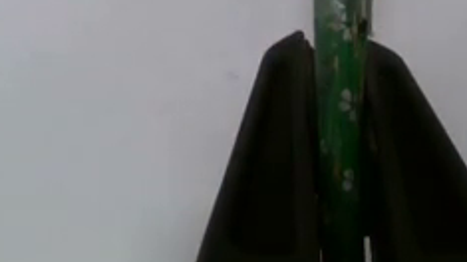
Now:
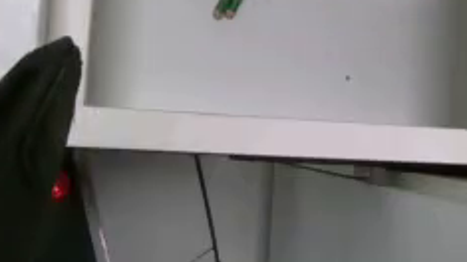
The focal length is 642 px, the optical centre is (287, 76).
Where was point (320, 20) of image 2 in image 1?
hidden
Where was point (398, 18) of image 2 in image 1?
out of view
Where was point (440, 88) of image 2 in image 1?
out of view
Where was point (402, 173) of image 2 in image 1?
out of view
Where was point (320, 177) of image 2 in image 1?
out of view
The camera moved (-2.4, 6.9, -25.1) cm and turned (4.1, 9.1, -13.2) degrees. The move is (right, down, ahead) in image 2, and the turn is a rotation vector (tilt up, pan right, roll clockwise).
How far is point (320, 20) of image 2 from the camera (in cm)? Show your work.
Match in image 1: hidden, so can't triangulate
Estimated depth: about 45.4 cm
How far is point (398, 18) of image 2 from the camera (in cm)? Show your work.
Match in image 1: out of view, so can't triangulate
Estimated depth: about 46.8 cm
